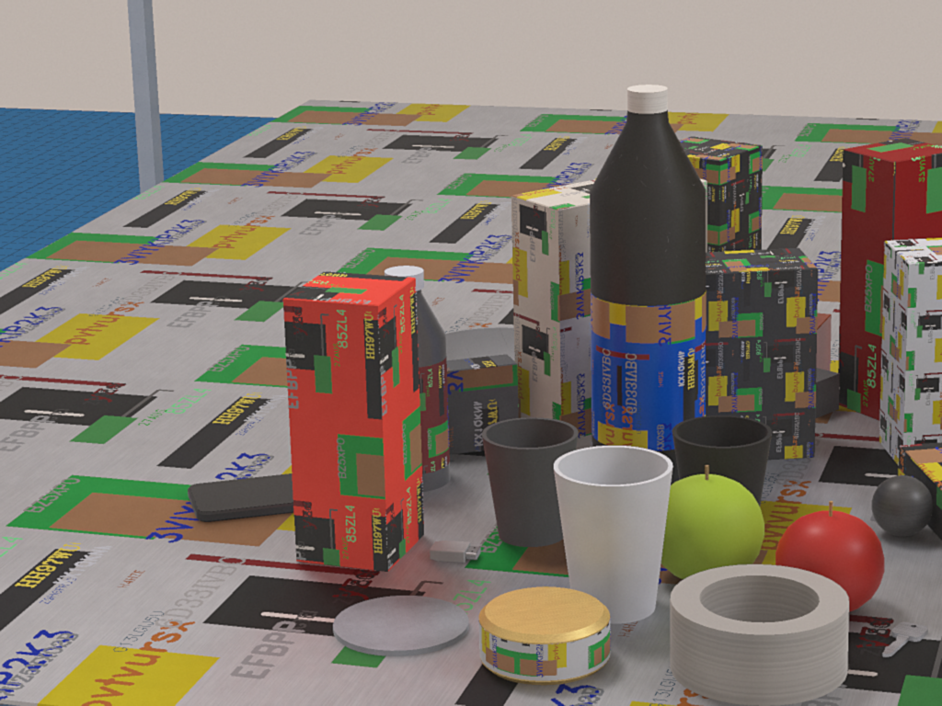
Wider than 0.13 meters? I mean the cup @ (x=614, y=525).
nope
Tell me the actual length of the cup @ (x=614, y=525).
0.12 meters end to end.
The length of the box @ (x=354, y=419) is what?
Maybe 0.21 meters.
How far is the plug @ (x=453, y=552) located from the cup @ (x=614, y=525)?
I'd say 0.18 meters.
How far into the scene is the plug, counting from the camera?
Looks like 1.70 meters.
